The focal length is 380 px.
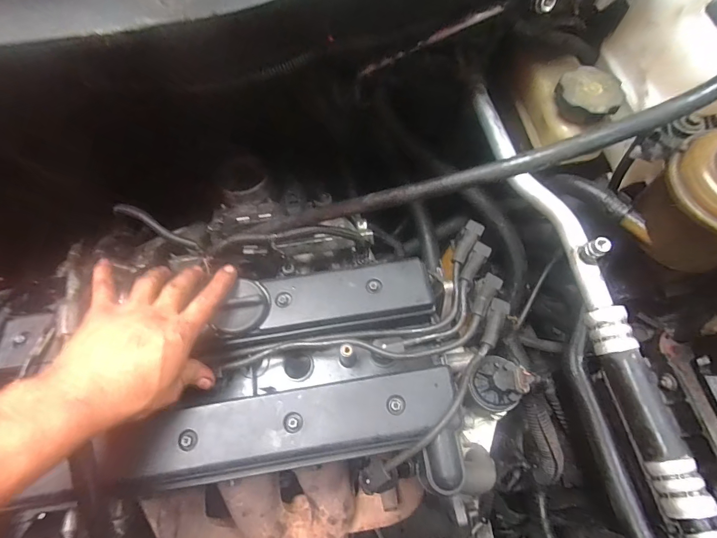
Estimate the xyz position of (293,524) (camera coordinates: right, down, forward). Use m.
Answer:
(-0.080, 0.318, 0.476)

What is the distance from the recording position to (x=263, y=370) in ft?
1.329

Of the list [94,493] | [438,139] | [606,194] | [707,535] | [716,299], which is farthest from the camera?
[438,139]

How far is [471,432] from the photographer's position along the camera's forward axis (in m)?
0.464

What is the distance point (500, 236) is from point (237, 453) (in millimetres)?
396

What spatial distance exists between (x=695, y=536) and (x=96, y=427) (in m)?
0.398

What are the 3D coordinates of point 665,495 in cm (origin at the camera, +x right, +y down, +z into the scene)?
(20.2, 14.9, 25.2)

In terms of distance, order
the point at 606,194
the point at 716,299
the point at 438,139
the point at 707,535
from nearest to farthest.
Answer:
the point at 707,535 < the point at 606,194 < the point at 716,299 < the point at 438,139

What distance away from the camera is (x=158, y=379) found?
30.1 cm

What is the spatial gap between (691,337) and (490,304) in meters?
0.231

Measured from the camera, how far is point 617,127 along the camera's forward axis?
268 mm

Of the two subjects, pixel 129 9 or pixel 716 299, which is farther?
pixel 716 299

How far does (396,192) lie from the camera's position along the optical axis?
13.22 inches

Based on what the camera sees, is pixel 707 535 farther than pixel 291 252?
No

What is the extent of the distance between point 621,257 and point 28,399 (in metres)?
0.543

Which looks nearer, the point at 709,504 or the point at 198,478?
the point at 709,504

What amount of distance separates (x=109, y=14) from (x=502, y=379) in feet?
1.399

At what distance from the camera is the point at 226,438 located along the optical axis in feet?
1.105

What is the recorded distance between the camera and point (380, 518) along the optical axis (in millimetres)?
480

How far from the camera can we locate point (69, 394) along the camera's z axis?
25.7 cm

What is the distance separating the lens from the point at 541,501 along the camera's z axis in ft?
1.567

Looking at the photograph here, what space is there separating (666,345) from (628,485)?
0.570 ft

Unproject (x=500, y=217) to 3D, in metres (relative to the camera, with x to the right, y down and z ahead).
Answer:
(0.186, -0.068, 0.503)
